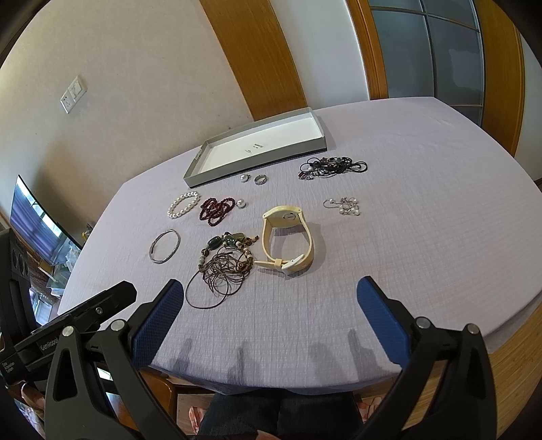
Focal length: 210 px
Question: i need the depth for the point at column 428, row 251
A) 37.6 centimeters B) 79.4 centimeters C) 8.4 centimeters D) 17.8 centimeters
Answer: D

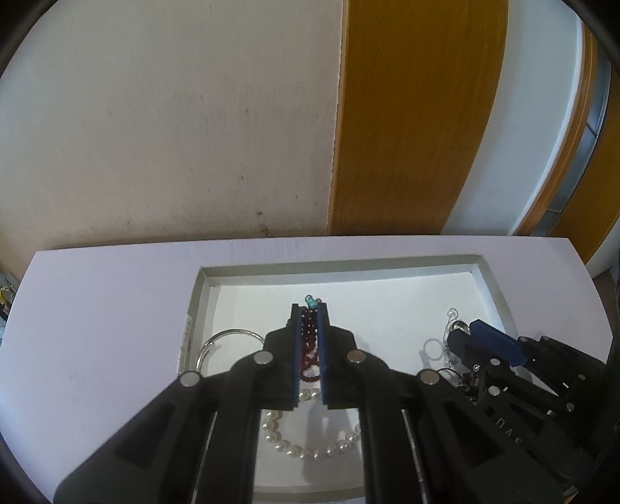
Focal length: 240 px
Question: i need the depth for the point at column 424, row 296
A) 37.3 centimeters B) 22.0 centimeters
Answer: B

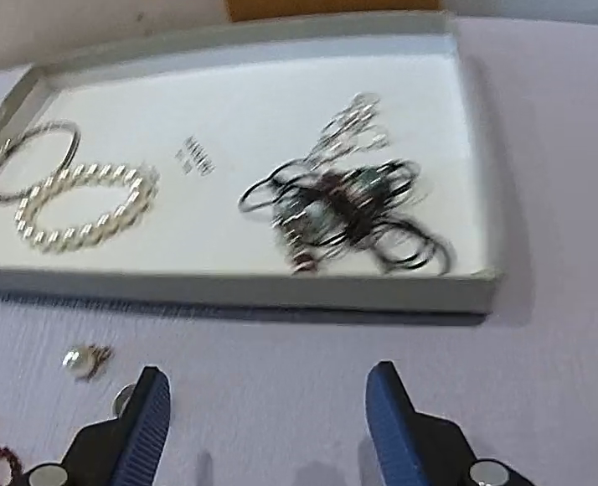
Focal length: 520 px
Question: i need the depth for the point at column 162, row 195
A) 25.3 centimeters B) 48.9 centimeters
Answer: A

